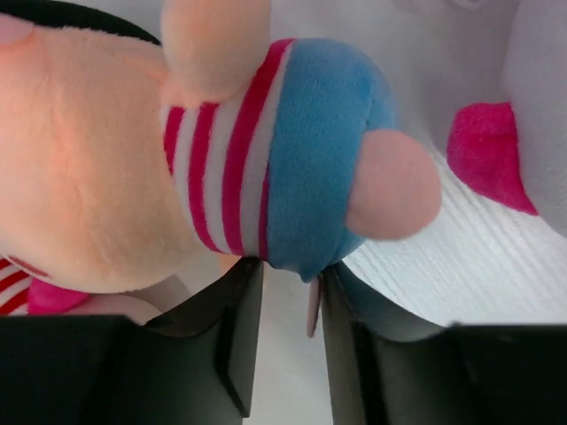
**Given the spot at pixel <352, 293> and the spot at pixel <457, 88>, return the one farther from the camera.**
the spot at pixel <457, 88>

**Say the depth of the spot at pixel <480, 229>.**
15.2 cm

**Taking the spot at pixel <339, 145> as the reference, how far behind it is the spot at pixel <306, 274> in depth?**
2.1 cm

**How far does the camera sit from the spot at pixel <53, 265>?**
13.1 cm

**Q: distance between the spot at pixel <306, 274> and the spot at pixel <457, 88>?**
9.6 cm

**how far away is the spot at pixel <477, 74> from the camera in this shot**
13.4 cm

